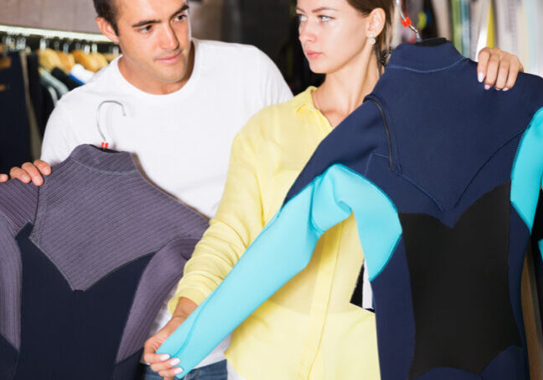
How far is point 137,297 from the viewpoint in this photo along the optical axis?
1617 millimetres

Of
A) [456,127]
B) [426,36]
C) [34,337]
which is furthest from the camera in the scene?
[426,36]

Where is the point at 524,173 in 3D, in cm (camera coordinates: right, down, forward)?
(45, -3, 131)

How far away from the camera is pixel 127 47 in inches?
69.1

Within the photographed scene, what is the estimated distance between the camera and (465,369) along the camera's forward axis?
1292 mm

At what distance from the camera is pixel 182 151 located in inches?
69.3

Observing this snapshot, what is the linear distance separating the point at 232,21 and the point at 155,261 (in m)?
1.81

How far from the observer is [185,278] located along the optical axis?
1.40 meters

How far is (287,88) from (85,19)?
110 cm

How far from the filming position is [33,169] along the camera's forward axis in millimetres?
1626

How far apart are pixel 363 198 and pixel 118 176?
23.5 inches

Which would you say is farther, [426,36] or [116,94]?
[426,36]

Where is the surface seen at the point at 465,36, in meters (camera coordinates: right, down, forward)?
(0.92, -0.73, 3.50)

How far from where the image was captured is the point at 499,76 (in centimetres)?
129

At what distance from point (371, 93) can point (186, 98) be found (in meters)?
0.61

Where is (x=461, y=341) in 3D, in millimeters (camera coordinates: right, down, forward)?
(332, 265, 1299)

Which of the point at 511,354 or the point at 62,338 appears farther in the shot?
the point at 62,338

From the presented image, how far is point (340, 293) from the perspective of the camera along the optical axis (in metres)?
1.39

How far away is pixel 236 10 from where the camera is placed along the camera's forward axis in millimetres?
3188

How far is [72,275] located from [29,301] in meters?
0.10

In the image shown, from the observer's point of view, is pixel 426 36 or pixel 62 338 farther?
pixel 426 36

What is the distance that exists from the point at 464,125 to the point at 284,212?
0.35 m

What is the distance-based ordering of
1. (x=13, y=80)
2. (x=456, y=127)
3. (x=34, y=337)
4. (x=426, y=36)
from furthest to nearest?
(x=426, y=36)
(x=13, y=80)
(x=34, y=337)
(x=456, y=127)
